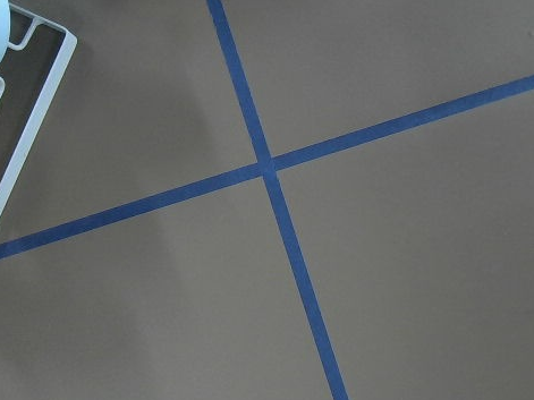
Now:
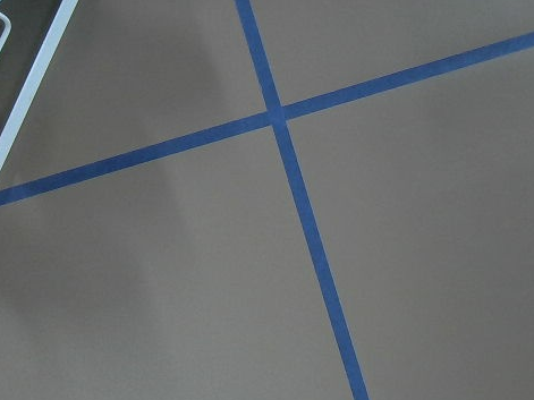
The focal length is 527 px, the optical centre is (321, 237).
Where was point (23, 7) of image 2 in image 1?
[16, 66]
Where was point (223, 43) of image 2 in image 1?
[214, 97]
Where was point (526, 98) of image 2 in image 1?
[510, 144]
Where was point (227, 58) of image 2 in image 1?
[217, 111]
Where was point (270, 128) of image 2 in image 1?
[260, 179]
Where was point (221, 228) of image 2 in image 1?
[214, 278]
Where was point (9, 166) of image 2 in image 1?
[4, 221]
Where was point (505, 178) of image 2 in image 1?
[491, 223]
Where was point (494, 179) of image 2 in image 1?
[481, 224]
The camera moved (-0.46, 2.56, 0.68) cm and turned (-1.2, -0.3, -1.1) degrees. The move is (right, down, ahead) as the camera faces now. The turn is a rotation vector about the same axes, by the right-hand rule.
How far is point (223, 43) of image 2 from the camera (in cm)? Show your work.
Same point in image 1: (214, 97)
Lens distortion: small
Corrected for the turn = (214, 97) rotated by (1.2, 0.3, 1.1) degrees = (219, 83)
Parallax in y = 83 − 43 = 40 px
Pixels from centre = 83 − 237 = -154 px
Depth = (focal length × move down − pixels from centre × move ahead) ÷ parallax = (527 × 2.56 − (-154) × 0.68) ÷ 40 = (1349.12 − (-104.72)) ÷ 40 = 1453.84 ÷ 40 = 36.3 cm
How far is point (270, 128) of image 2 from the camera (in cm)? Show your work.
Same point in image 1: (260, 179)
Lens distortion: small
Corrected for the turn = (260, 179) rotated by (1.2, 0.3, 1.1) degrees = (264, 167)
Parallax in y = 167 − 128 = 39 px
Pixels from centre = 167 − 237 = -70 px
Depth = (focal length × move down − pixels from centre × move ahead) ÷ parallax = (527 × 2.56 − (-70) × 0.68) ÷ 39 = (1349.12 − (-47.6)) ÷ 39 = 1396.72 ÷ 39 = 35.8 cm
